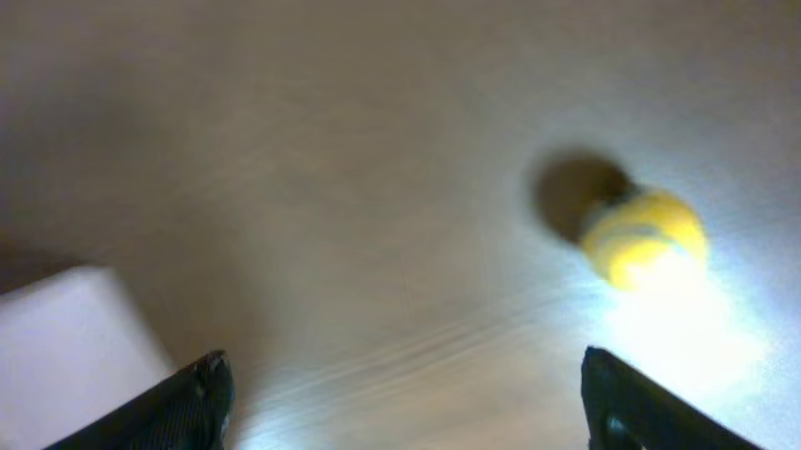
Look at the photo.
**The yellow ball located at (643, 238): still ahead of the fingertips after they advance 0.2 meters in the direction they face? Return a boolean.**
False

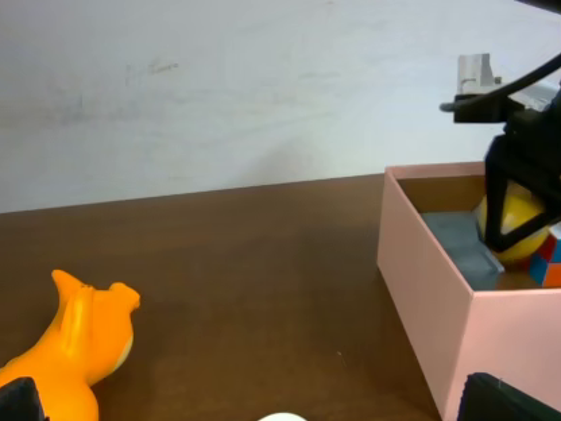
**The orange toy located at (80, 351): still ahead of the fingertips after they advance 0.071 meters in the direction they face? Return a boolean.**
True

